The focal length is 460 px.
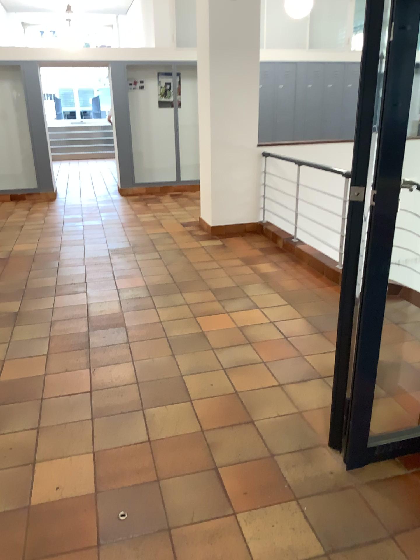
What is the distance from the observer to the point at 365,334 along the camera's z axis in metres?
1.79

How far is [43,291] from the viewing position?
3.98m

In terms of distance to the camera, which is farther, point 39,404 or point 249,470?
point 39,404

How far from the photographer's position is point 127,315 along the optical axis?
3.49 m

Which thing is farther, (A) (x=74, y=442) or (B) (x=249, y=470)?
(A) (x=74, y=442)

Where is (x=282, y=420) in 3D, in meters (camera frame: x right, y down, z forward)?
(0.36, 0.72, 2.28)

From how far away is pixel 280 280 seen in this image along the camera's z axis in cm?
411

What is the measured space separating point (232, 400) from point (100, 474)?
776mm

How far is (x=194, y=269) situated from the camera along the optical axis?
4.42m

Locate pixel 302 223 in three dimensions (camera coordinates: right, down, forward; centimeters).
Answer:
(92, -50, 459)

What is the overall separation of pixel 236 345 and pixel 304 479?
1.18 m

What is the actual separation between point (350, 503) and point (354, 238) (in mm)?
1025

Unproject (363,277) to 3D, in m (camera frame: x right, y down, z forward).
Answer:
(0.58, 0.01, 1.73)

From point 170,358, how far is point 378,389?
1216mm

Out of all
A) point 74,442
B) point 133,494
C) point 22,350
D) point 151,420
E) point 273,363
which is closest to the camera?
point 133,494

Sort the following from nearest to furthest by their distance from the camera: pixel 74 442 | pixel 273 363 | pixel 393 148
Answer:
pixel 393 148, pixel 74 442, pixel 273 363

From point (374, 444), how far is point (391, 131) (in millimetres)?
1317

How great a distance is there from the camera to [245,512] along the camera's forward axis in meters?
1.76

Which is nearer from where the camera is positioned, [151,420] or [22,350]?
[151,420]

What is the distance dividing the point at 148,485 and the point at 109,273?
8.86ft

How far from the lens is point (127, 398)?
2.48m

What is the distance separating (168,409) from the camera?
7.83ft

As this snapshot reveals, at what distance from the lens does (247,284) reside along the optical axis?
13.2 ft
